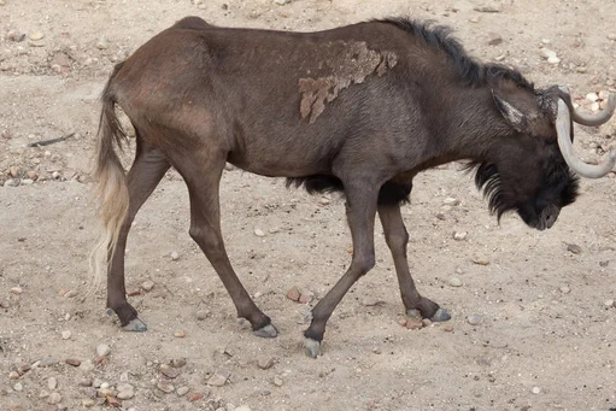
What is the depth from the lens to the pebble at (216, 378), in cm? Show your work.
Opposite edges: (208, 378), (228, 378)
Actual size across the line of sight ~ 12.6 cm
Size in pixels = 228 - 208 = 20 px
Focal length ~ 2430 px
Depth = focal length * actual size / size in pixels = 2430 * 12.6 / 20 = 1530.9 cm
